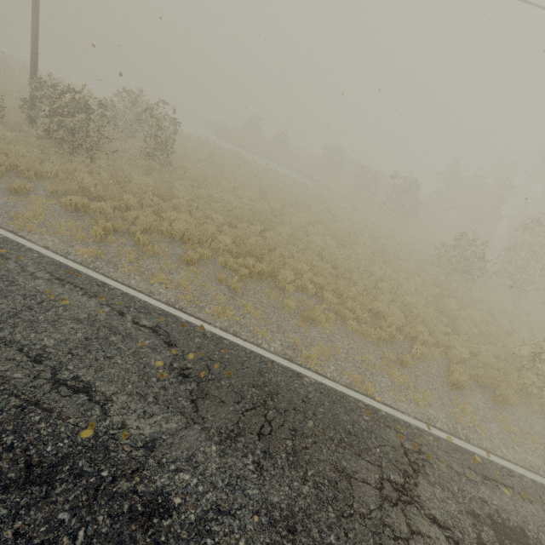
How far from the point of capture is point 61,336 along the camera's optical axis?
498 centimetres

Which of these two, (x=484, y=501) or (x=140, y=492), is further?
(x=484, y=501)

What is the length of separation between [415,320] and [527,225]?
1242 cm

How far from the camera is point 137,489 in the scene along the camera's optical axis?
359cm

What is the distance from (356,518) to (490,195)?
2879cm

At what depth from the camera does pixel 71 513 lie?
10.6ft

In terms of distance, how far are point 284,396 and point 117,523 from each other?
3.13 metres

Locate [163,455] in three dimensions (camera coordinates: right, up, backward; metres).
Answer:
(-1.60, -2.67, -3.99)

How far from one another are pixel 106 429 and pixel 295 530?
9.99ft

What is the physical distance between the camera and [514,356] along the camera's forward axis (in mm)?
9984

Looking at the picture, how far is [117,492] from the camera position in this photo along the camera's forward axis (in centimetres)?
349

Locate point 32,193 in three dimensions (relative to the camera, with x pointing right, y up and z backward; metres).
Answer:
(-7.81, 2.57, -8.88)

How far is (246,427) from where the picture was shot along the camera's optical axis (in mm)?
4734

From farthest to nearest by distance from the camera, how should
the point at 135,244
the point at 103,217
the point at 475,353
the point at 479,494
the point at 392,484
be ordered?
the point at 475,353
the point at 103,217
the point at 135,244
the point at 479,494
the point at 392,484

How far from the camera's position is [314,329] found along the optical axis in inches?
312

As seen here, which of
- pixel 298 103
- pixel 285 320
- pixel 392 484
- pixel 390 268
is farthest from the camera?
pixel 298 103

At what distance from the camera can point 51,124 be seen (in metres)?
11.8

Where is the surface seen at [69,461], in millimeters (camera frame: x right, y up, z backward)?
(-2677, -2486, -3592)

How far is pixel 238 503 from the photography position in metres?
3.81

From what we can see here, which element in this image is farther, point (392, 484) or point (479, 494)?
point (479, 494)

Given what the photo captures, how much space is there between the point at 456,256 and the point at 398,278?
5214 mm

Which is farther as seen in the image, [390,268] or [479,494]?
[390,268]

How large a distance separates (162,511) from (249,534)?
118cm
